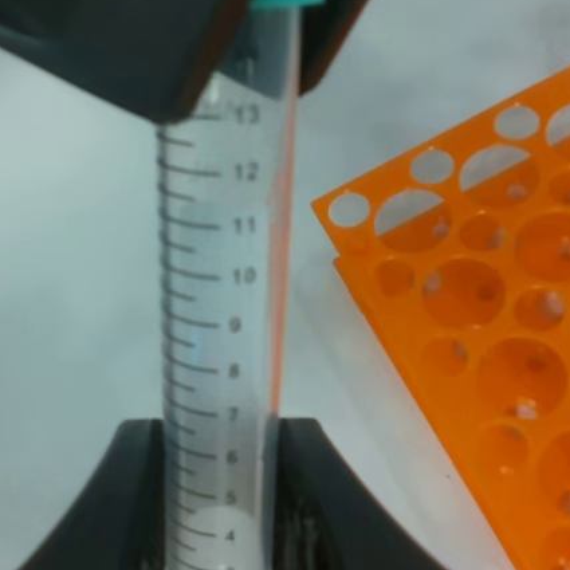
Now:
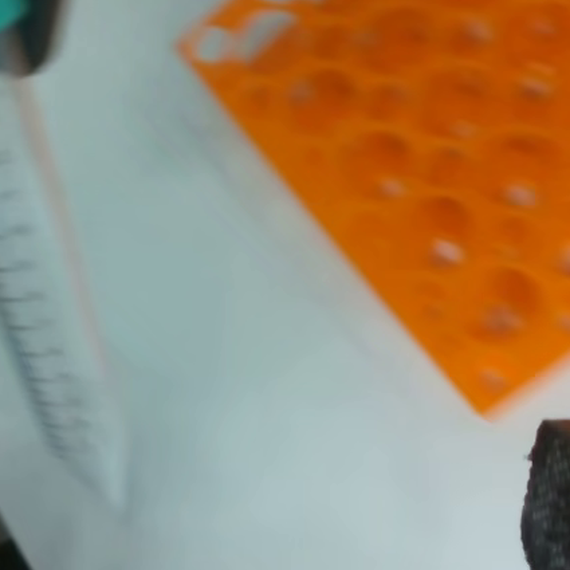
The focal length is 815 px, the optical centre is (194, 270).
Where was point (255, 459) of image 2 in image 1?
out of view
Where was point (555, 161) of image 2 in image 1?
out of view
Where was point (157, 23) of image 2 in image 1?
[292, 182]
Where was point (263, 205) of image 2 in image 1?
[372, 392]
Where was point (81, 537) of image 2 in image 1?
out of view
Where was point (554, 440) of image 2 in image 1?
on the gripper
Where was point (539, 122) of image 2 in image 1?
out of view
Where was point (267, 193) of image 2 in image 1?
[379, 380]
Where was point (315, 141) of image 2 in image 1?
[454, 330]
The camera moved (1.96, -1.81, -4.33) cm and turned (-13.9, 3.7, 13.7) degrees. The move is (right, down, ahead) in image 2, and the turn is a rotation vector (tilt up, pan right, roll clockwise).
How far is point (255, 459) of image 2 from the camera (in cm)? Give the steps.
Match in image 1: out of view, so can't triangulate
Depth by eye ≈ 37.9 cm
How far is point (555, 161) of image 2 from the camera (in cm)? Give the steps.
Match in image 1: out of view, so can't triangulate
Depth by eye ≈ 31.1 cm
